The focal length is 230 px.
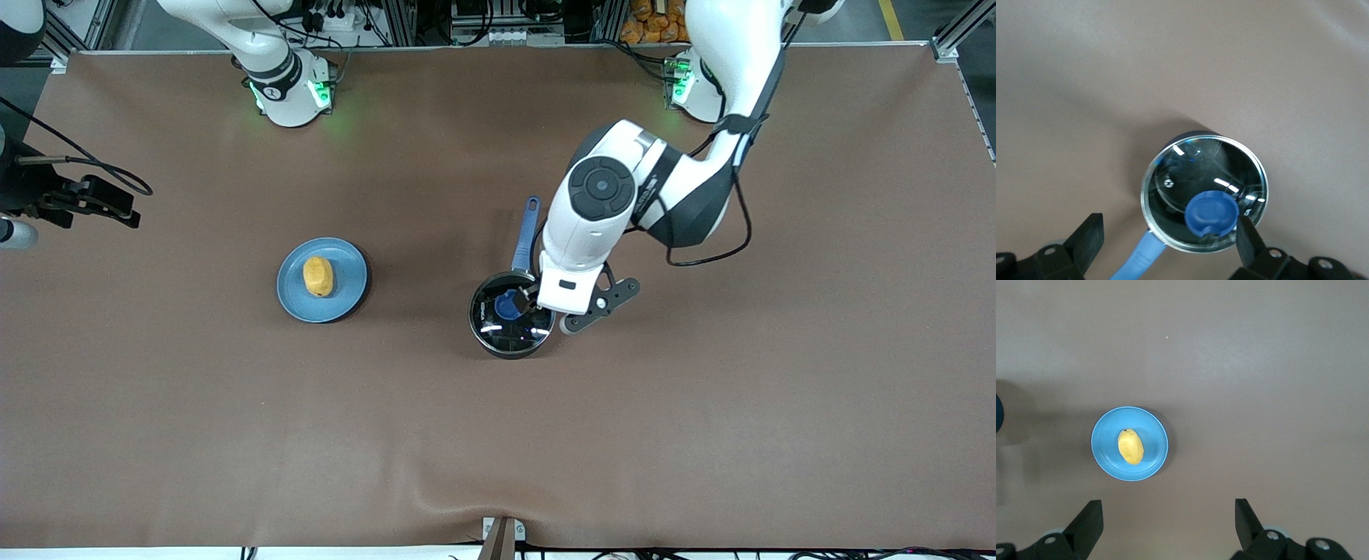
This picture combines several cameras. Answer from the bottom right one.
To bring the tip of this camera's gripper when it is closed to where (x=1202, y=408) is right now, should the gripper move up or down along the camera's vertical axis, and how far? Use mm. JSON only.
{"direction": "up", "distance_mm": 92}

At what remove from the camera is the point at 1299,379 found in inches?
21.89

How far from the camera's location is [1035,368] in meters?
0.566

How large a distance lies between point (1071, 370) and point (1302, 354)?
57.5 centimetres

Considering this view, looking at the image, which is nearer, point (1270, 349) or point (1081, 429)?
point (1270, 349)

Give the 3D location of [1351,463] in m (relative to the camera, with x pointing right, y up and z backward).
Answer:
(0.441, -0.112, -0.589)

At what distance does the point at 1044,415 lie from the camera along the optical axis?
58.7 cm

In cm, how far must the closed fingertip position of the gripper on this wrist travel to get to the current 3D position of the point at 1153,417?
40.7

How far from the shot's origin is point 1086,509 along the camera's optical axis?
0.434ft

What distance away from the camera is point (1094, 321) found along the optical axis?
1.784 ft

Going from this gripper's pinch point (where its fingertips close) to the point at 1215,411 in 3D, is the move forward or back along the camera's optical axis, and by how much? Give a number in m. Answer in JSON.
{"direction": "forward", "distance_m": 0.410}

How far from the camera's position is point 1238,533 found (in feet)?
0.469

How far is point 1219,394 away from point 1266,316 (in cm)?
21.5

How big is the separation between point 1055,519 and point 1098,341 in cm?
51.0

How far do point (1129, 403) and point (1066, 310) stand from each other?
0.268 meters

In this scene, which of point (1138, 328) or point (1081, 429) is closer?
point (1138, 328)

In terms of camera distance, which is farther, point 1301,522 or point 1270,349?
point 1301,522

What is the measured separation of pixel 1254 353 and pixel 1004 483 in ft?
2.483

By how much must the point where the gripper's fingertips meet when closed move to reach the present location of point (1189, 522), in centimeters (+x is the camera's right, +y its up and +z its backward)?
(2.5, -22.3, -46.4)

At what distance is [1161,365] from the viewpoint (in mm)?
558

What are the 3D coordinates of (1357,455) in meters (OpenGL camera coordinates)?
(0.455, -0.090, -0.585)

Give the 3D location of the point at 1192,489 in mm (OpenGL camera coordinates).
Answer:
(22, -186, -611)

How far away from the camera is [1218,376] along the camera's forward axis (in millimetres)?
559

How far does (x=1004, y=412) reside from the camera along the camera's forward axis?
23.11 inches

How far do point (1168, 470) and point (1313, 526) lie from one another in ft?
1.419
